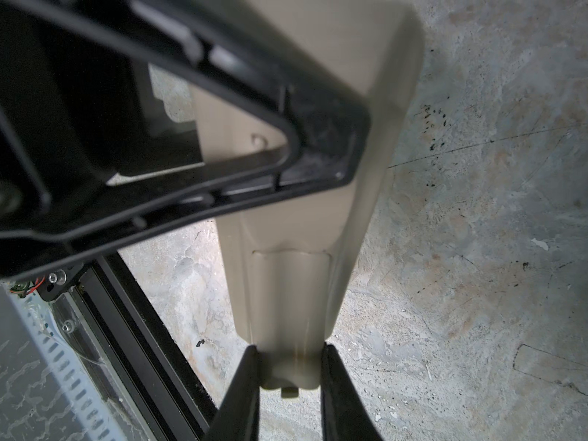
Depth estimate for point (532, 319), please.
177 millimeters
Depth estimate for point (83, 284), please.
256 millimeters
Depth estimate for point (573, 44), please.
165 millimeters
